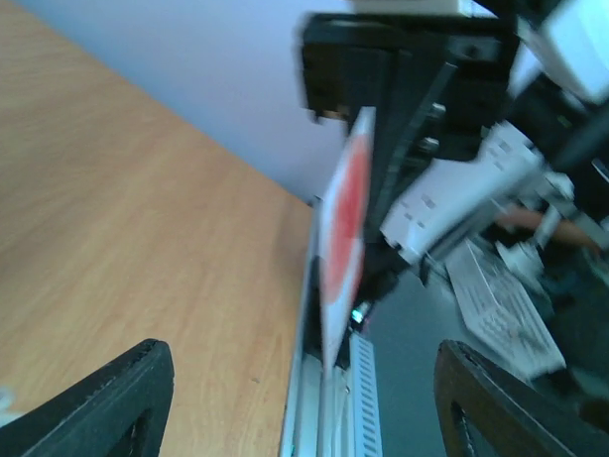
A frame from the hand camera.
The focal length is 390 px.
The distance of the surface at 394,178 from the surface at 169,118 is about 24.3 in.
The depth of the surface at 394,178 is 6.0 in.
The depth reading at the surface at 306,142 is 29.5 in.
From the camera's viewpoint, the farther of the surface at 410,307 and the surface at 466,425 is the surface at 410,307.
